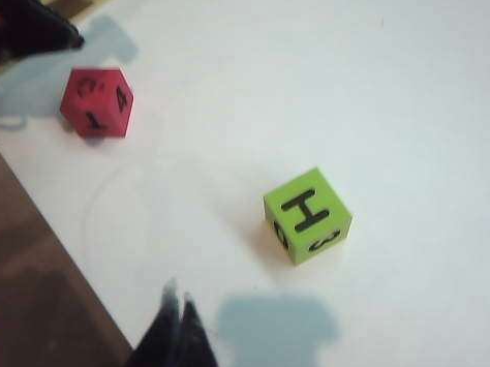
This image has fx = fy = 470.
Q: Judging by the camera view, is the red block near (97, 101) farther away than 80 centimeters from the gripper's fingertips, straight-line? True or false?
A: false
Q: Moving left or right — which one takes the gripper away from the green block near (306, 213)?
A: left
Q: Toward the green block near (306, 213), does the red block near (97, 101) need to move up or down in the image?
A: down
